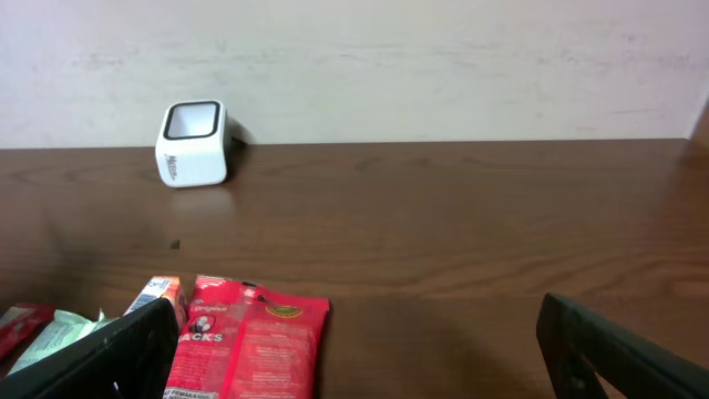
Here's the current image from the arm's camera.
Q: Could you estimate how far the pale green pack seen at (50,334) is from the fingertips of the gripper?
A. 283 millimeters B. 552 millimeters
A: A
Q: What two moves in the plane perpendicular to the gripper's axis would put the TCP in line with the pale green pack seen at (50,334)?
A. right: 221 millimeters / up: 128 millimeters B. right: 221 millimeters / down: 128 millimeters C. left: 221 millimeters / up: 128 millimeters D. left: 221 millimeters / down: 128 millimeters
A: D
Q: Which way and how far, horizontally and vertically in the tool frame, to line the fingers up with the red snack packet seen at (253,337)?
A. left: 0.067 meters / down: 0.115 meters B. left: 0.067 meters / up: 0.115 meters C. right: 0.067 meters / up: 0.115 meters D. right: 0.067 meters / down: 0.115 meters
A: A
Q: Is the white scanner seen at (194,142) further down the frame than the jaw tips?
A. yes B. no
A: B
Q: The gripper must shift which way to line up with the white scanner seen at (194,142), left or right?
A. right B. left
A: B
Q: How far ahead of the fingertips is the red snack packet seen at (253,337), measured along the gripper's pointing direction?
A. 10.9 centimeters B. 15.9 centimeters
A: A
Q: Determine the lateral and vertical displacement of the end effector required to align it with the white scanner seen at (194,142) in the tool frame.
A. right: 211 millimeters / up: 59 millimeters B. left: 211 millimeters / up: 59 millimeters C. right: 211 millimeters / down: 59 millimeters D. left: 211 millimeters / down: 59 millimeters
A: D
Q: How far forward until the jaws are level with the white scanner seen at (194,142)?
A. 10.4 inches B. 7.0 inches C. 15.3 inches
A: C
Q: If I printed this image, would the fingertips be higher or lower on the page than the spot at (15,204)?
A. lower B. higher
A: A
